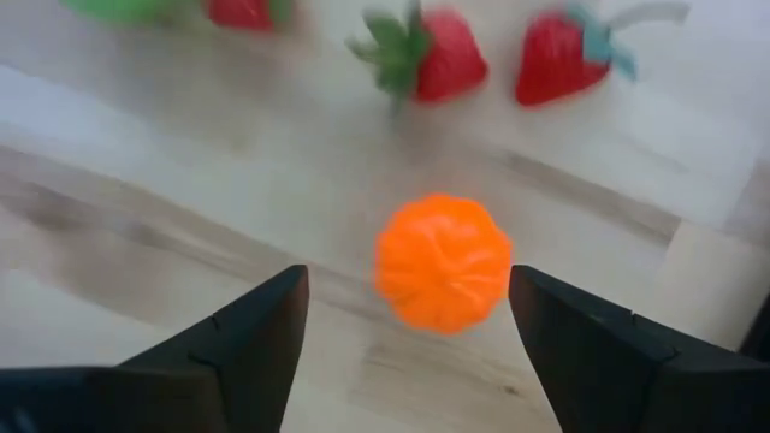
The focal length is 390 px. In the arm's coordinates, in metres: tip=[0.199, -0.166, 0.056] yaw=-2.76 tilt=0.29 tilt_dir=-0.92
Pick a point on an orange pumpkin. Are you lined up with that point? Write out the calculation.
Orange pumpkin: at (442, 266)
Where the gripper would land: (420, 263)
Error right in the image ≈ 0.009 m
Error up in the image ≈ 0.000 m
Image right, in the arm's axes = (cos(yaw), sin(yaw)) = (cos(-2.76), sin(-2.76)) = (-0.928, -0.372)
Image up, in the arm's axes = (-sin(yaw), cos(yaw)) = (0.372, -0.928)
Move = error right × image right + error up × image up = 0.009 × (-0.928, -0.372) + 0.000 × (0.372, -0.928) = (-0.008, -0.003) m
Goal = tip + move = (0.199, -0.166) + (-0.008, -0.003) = (0.191, -0.169) m
Distance to move = √((-0.008)² + (-0.003)²) = 0.009 m
Lined up (within 0.02 m)? 0.009 < 0.02, so yes
